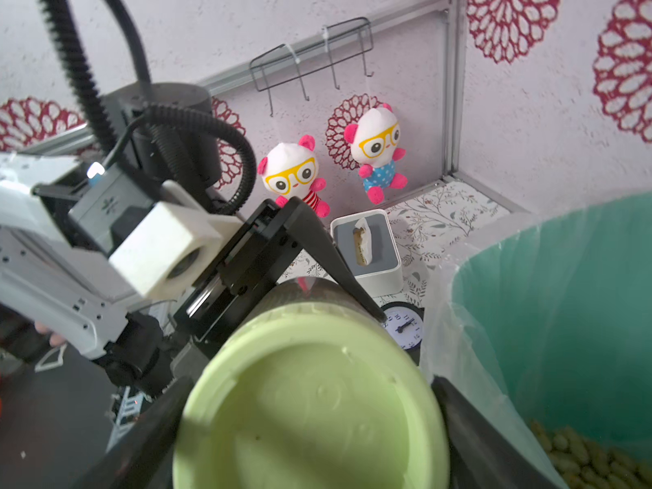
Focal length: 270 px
direct distance the bin at pixel (602, 461)–the surface at (135, 336):
55.9cm
camera range to the surface at (372, 164):
64.2cm
camera range to the bin at pixel (602, 461):
26.1cm
camera distance difference the surface at (479, 57) vs the surface at (444, 311):
40.4cm
the surface at (414, 294) depth beyond the surface at (135, 336):
10.2cm
the surface at (280, 234) camera depth:
17.3cm
the surface at (620, 404) range from camera:
26.7cm
Distance (the surface at (444, 311), the surface at (280, 234)):
11.4cm
